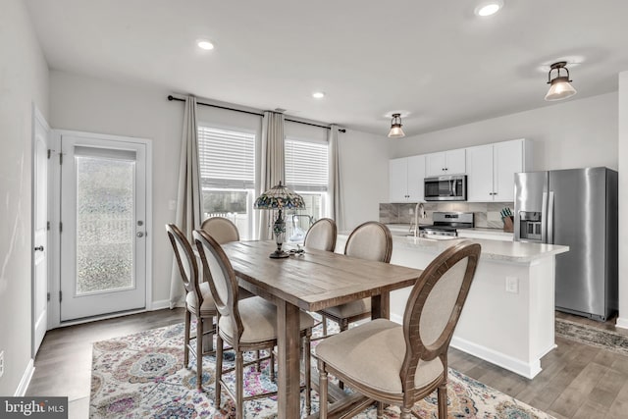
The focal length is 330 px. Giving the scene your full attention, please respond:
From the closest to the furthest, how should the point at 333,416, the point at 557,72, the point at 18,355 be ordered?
1. the point at 333,416
2. the point at 18,355
3. the point at 557,72

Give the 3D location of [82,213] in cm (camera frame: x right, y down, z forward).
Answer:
(-243, 4, 342)

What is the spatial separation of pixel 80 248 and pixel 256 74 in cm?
258

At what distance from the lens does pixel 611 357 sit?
258 cm

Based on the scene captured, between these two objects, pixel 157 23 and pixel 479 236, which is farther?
pixel 479 236

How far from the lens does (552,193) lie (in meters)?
3.76

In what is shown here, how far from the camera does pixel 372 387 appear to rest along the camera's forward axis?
50.6 inches

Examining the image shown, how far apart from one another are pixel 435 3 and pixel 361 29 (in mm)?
550

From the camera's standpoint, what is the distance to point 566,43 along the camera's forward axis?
2.64 meters

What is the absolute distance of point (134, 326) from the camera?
3.29m

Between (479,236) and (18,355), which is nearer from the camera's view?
(18,355)

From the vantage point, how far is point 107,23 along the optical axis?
240 centimetres

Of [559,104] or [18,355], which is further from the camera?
[559,104]

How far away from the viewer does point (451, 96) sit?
13.1ft

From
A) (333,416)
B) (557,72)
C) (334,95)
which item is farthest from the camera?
(334,95)

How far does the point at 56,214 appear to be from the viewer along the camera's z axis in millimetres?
3268

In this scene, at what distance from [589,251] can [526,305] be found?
6.15 ft

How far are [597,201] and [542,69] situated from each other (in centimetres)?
152

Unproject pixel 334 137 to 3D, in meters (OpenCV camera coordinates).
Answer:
(0.33, -1.17, 5.30)

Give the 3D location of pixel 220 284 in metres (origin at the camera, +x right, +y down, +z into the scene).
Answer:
(-0.50, 0.40, 1.73)

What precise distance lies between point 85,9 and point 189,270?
6.36ft

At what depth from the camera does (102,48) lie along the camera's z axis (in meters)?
2.78

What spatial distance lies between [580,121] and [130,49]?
5.12 meters
